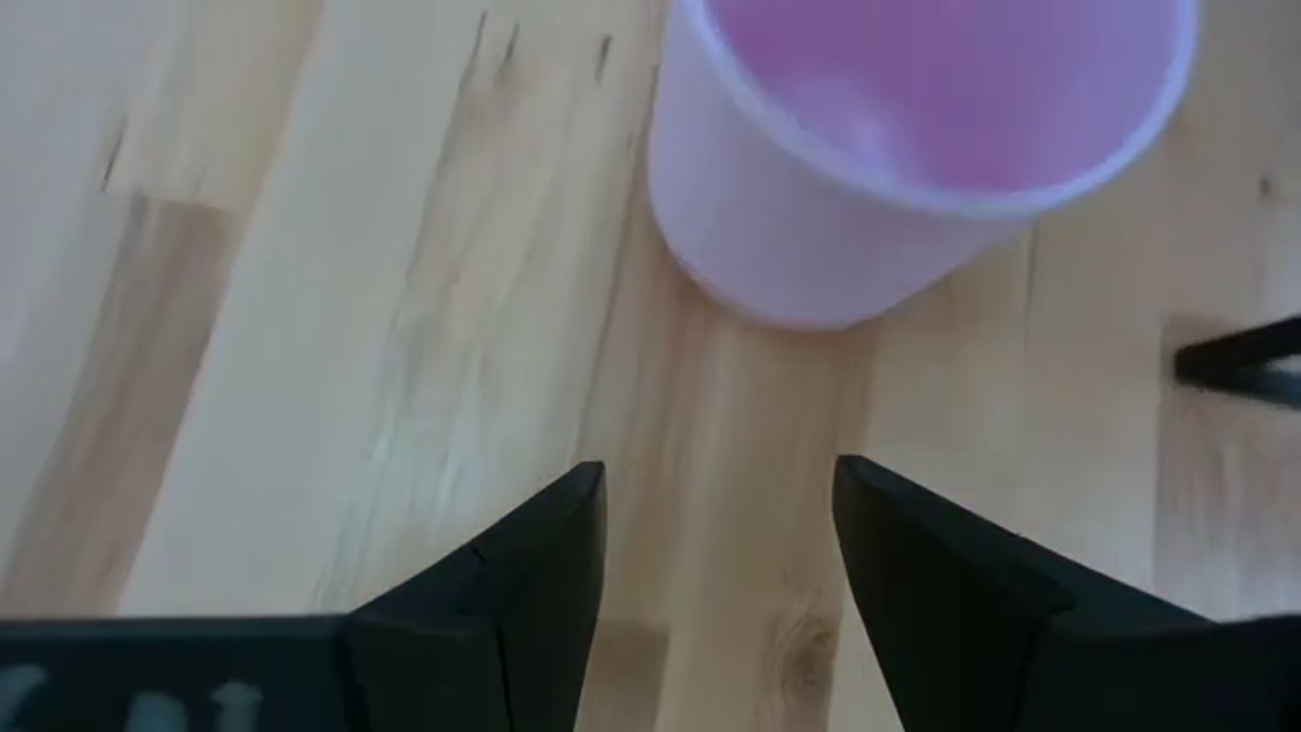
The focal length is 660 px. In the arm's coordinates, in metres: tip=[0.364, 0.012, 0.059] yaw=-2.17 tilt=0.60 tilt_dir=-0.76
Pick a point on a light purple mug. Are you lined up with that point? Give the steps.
Light purple mug: pixel (879, 129)
Spot straight below the gripper: (669, 505)
Gap right in the image ~ 0.062 m
Gap up in the image ~ 0.109 m
Image right, in the arm's axes = (cos(yaw), sin(yaw)) = (cos(-2.17), sin(-2.17)) = (-0.564, -0.826)
Image up, in the arm's axes = (-sin(yaw), cos(yaw)) = (0.826, -0.564)
Move = gap right * image right + gap up * image up = 0.062 * (-0.564, -0.826) + 0.109 * (0.826, -0.564) = (0.055, -0.113) m
Goal = tip + move = (0.364, 0.012) + (0.055, -0.113) = (0.419, -0.101) m
Distance to move = sqrt(0.055**2 + (-0.113)**2) = 0.126 m
Lined up (within 0.02 m)? 0.126 >= 0.02, so no
